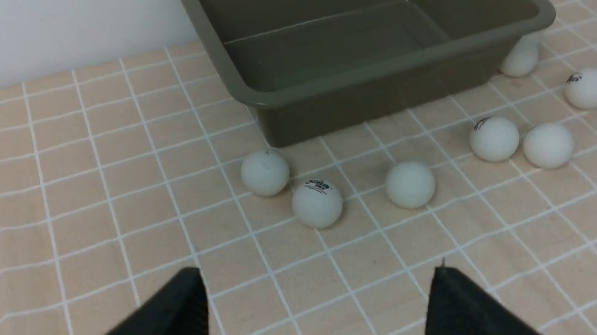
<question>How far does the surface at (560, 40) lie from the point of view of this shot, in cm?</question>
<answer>60.3 centimeters</answer>
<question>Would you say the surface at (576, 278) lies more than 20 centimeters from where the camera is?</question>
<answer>yes</answer>
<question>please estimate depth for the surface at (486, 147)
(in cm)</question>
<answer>46.4 centimeters</answer>
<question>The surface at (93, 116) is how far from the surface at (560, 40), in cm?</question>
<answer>50.9 centimeters</answer>
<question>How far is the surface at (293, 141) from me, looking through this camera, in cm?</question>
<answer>48.6 centimeters</answer>
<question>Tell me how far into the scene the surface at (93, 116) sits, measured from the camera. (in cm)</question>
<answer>51.9 centimeters</answer>
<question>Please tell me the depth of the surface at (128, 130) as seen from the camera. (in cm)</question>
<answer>50.7 centimeters</answer>
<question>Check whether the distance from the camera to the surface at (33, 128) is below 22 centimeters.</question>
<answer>no</answer>
